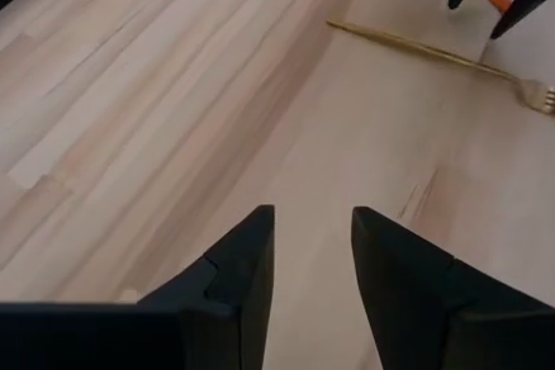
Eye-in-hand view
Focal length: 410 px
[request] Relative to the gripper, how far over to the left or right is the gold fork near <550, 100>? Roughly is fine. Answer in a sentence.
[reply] The left/right displacement of the gold fork near <550, 100> relative to the tool tip is 19 cm to the right.
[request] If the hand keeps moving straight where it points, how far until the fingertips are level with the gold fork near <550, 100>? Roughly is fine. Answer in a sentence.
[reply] Looking down the gripper's axis, the fingertips are behind the gold fork near <550, 100> by 20 cm.
